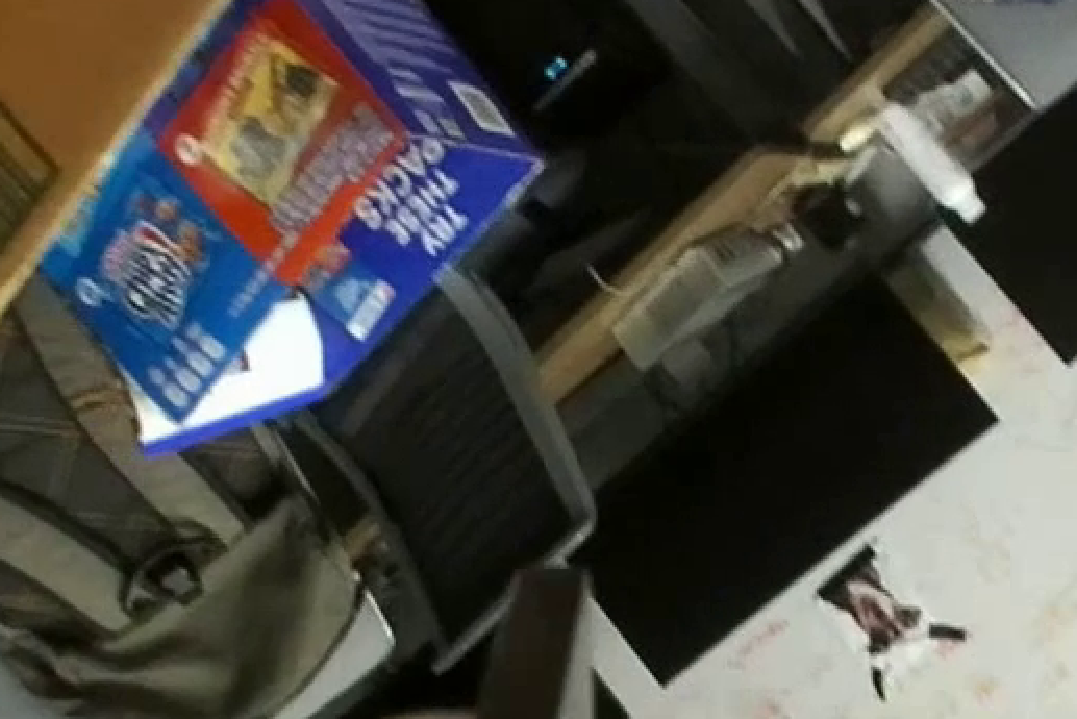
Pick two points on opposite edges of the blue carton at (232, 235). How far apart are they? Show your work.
Physical size ≈ 26.4 cm
Endpoints: (113, 362), (434, 20)
Apparent size = √((434 − 113)² + (362 − 20)²) = 469 px
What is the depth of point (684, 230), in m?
2.28
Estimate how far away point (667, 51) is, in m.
2.48
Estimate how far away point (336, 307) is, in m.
0.96
